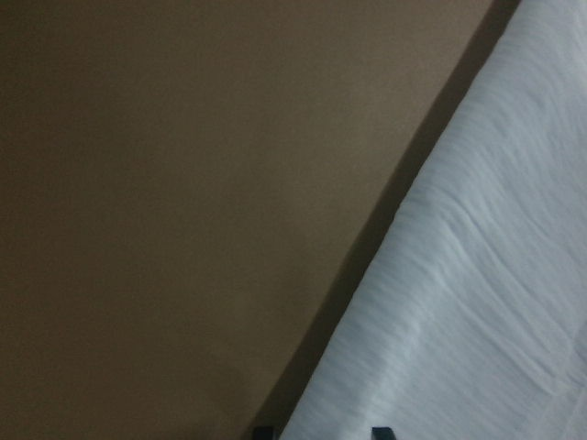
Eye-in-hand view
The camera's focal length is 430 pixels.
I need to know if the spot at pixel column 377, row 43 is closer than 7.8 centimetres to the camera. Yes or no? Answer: No
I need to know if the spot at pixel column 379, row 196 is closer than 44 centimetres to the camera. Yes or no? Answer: Yes
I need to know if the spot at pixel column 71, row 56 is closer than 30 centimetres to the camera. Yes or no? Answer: Yes
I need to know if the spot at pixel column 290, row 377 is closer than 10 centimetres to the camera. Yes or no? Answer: No
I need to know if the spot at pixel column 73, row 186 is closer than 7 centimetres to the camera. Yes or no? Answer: No
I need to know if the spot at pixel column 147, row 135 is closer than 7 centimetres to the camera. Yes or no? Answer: No
